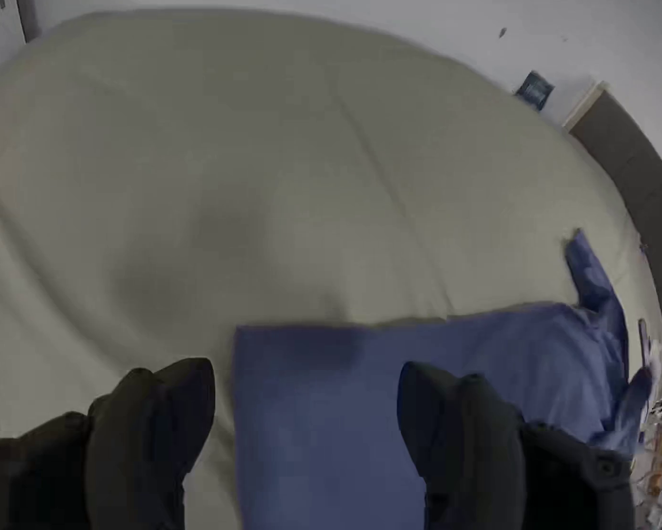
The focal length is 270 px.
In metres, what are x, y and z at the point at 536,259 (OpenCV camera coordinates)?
(0.251, -0.003, 0.270)

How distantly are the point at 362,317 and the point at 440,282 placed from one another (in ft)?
0.258

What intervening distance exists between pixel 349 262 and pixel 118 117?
282 mm

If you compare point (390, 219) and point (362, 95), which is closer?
point (390, 219)

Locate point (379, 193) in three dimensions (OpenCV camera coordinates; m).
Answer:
(0.044, -0.064, 0.235)

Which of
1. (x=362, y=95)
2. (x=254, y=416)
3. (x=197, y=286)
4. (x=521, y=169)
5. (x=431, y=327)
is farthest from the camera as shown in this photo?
(x=521, y=169)

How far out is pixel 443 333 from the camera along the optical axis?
0.621 ft

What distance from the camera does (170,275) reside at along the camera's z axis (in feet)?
0.507

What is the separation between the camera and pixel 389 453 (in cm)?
14.3

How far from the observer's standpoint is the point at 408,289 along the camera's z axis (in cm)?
20.0

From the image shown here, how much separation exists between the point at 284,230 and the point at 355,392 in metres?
0.121

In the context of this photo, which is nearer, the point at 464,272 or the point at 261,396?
the point at 261,396

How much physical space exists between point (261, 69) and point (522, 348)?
0.443 m

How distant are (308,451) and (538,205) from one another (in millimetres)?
430

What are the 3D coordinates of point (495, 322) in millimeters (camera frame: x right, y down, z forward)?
(145, 51, 208)

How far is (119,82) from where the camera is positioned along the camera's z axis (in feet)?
0.726

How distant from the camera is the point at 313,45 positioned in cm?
37.4

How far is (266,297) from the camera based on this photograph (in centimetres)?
16.7

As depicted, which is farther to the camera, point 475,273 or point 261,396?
point 475,273

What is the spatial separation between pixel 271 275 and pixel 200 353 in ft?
0.220

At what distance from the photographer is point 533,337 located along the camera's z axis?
21.4cm

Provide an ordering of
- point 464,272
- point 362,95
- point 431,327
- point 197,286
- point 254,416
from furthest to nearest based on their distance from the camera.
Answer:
point 362,95, point 464,272, point 431,327, point 197,286, point 254,416

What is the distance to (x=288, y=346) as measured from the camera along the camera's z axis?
0.158 meters
